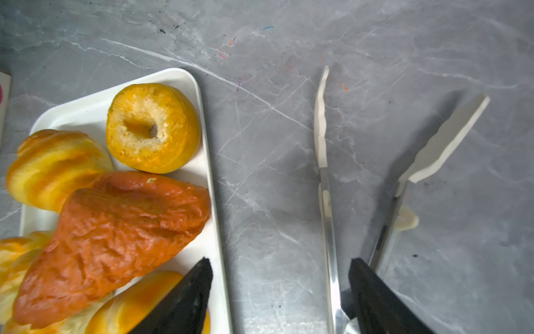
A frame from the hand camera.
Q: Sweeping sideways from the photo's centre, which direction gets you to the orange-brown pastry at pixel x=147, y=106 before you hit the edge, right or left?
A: left
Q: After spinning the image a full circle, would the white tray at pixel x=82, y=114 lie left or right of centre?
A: left
